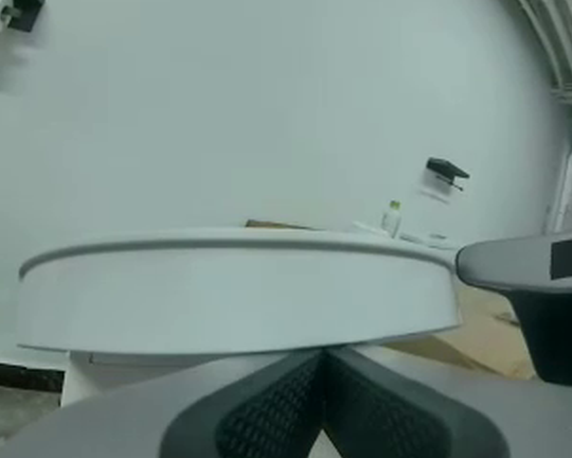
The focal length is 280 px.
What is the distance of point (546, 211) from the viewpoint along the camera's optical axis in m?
2.549

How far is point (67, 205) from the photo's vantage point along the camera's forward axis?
656 millimetres

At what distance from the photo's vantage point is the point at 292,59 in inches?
32.50

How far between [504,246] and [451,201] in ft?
5.054

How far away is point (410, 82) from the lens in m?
1.082

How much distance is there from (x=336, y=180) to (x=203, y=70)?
581 mm

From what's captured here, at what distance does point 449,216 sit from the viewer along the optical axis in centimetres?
146.3

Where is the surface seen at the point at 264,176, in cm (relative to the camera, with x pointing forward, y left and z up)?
(89.4, 7.0, 16.3)

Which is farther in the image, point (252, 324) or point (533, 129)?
point (533, 129)

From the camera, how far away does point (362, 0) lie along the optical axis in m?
0.873

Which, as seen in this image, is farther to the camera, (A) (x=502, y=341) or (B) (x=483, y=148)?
(B) (x=483, y=148)

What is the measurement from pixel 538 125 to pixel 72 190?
327.9 centimetres

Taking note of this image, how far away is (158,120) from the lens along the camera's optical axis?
70.7cm

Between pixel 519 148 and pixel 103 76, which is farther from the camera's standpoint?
pixel 519 148

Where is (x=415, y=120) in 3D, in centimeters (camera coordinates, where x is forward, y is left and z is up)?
(115.0, -58.2, 48.9)

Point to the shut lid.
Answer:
(239, 281)

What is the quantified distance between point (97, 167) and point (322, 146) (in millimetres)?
696

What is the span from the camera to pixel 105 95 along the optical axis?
2.058 ft
